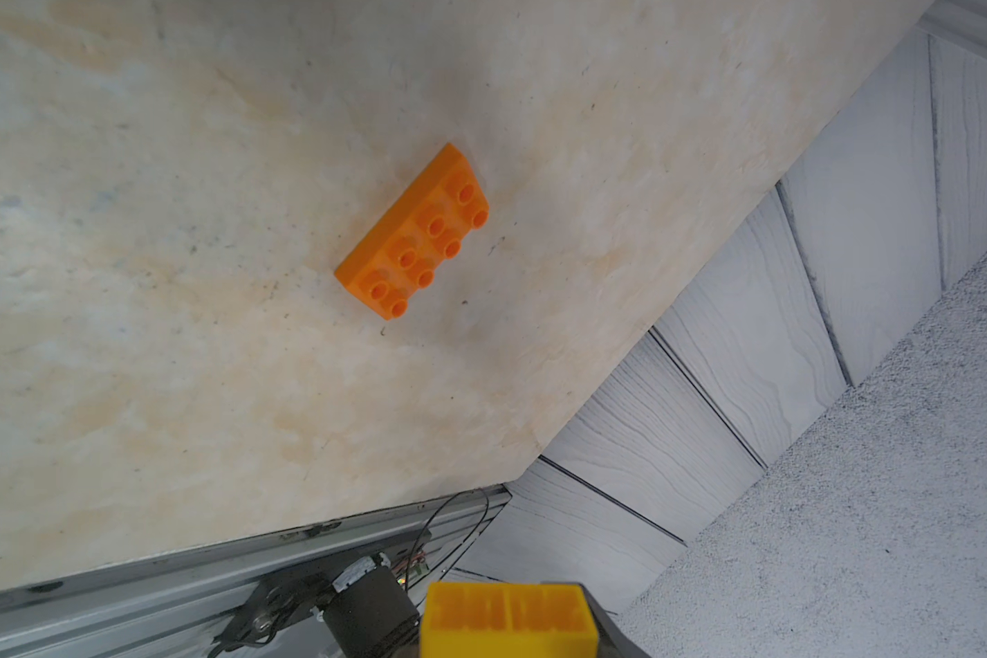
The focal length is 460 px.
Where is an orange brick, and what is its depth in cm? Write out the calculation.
Position in the image: (442, 207)
Endpoints: (361, 300), (473, 174)
Apparent span = sqrt((473 - 361)^2 + (300 - 174)^2) = 169 px
Physical span ≈ 6.1 cm
Distance = focal length * physical span / apparent span = 460 * 6.1 / 169 = 16.6 cm
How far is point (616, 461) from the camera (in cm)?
65.6
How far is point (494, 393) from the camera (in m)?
0.387
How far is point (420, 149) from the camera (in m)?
0.166
